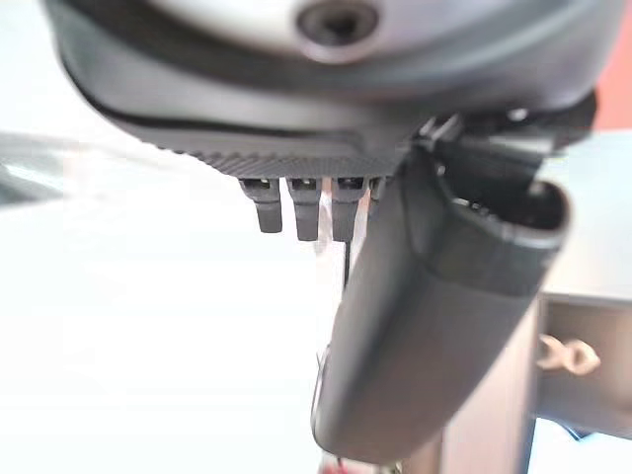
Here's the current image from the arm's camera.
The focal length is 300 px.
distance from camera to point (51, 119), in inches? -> Estimated at 8.3 inches.
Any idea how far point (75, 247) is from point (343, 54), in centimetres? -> I get 21.0 centimetres.
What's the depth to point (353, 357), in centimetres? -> 7.2 centimetres from the camera.
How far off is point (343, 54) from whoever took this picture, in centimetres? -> I'd say 4.4 centimetres.
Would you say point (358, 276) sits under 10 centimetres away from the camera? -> yes
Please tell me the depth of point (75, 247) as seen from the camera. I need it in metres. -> 0.181 metres, roughly.
